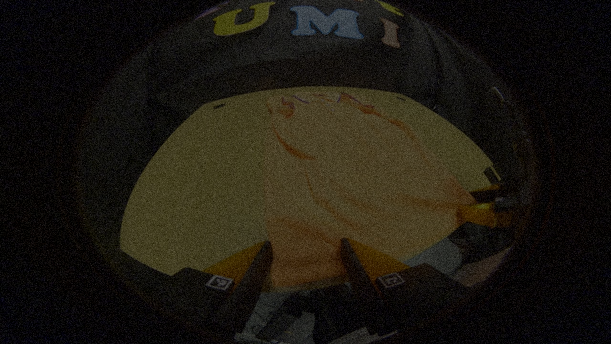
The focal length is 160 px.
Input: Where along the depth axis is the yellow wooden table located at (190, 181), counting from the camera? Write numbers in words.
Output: Twenty-two centimetres
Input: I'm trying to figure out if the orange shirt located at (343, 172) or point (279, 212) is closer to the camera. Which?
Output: Point (279, 212)
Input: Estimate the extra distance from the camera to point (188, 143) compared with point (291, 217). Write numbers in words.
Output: Fourteen centimetres
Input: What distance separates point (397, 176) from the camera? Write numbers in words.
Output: Twenty-one centimetres
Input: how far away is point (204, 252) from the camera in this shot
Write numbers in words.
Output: Thirteen centimetres
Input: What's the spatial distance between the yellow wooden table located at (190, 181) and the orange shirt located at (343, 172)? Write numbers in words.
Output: Twenty-six centimetres
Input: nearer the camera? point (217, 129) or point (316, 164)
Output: Point (316, 164)
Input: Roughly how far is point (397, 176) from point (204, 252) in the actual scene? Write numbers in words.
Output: Thirty centimetres
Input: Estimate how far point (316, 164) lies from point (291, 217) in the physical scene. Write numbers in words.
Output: Ten centimetres
